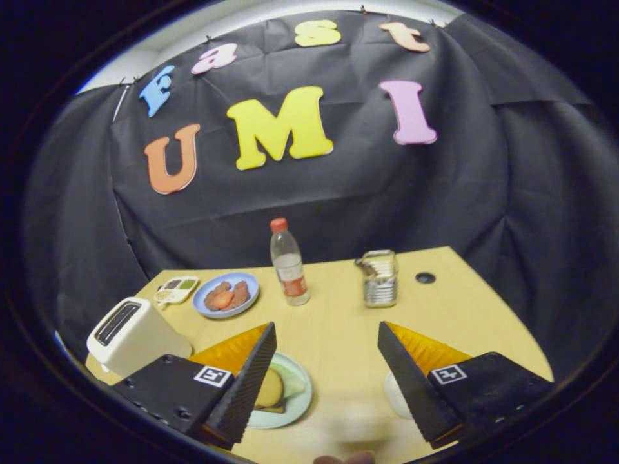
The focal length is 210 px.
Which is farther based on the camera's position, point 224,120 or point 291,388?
point 224,120

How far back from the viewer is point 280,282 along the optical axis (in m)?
0.462

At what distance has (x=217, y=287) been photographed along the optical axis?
1.883ft

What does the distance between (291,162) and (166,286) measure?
69.7 centimetres

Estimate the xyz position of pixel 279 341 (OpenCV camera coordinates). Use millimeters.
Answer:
(-68, 257, 370)

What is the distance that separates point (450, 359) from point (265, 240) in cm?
77.4

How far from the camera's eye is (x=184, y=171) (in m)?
0.727

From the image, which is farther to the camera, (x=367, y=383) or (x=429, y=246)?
(x=429, y=246)

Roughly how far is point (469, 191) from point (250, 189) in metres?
0.854

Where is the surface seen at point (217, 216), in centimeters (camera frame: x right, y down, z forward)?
(-37.3, -7.1, 78.3)

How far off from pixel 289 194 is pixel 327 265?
31.6 centimetres

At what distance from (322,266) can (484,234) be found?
2.378ft

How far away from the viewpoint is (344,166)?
0.680 metres

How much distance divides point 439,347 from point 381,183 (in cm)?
68.3

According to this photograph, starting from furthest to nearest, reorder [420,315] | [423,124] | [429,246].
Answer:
1. [429,246]
2. [423,124]
3. [420,315]

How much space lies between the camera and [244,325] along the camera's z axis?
43.0 centimetres

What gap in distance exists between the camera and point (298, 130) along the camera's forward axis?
65.4 cm

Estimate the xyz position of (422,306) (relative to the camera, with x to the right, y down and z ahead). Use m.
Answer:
(0.245, 0.188, 0.379)

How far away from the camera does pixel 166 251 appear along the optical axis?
836mm

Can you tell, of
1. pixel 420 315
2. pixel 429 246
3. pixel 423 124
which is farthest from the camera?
pixel 429 246

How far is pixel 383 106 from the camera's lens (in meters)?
0.565

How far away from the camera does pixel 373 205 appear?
2.357 feet

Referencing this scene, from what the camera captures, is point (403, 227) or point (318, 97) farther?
point (403, 227)
